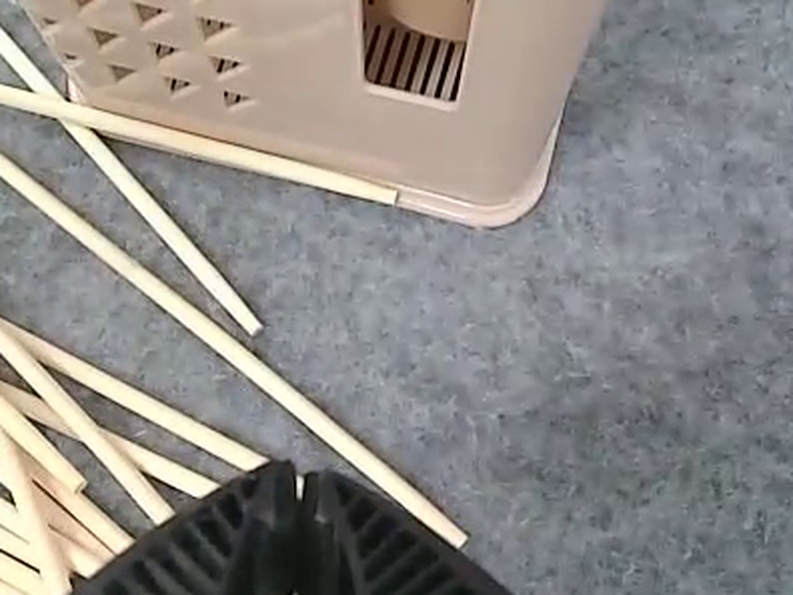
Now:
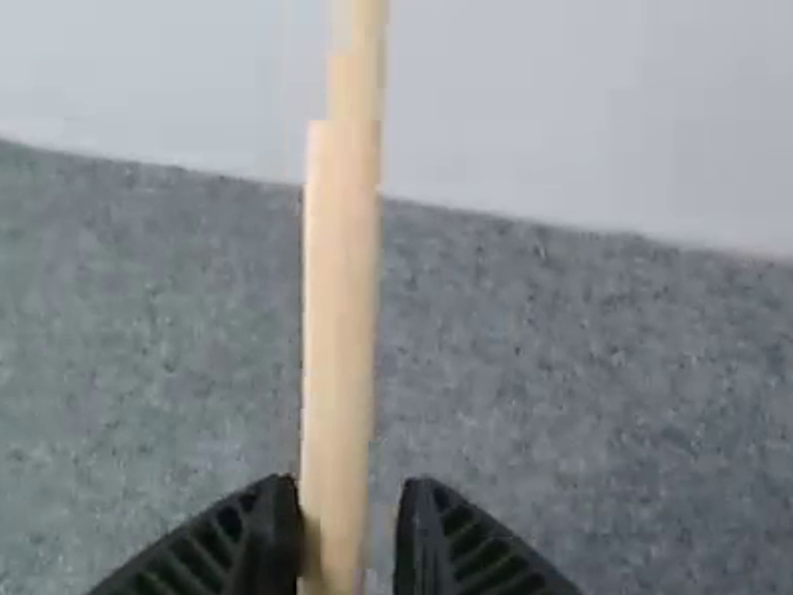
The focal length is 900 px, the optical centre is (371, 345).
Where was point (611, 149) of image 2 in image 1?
out of view
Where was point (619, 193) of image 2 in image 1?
out of view
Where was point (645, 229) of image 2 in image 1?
out of view
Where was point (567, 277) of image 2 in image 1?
out of view
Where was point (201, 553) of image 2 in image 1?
on the gripper
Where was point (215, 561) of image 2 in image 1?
on the gripper
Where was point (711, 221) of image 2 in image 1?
out of view
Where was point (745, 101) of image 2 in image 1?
out of view
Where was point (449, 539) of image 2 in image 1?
on the gripper
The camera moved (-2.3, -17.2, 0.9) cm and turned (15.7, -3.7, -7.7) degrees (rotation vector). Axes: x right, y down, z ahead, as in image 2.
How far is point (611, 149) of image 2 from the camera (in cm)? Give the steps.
In image 1: out of view, so can't triangulate
Estimated depth ~ 37.1 cm
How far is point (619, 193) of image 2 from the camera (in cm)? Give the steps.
In image 1: out of view, so can't triangulate
Estimated depth ~ 39.0 cm
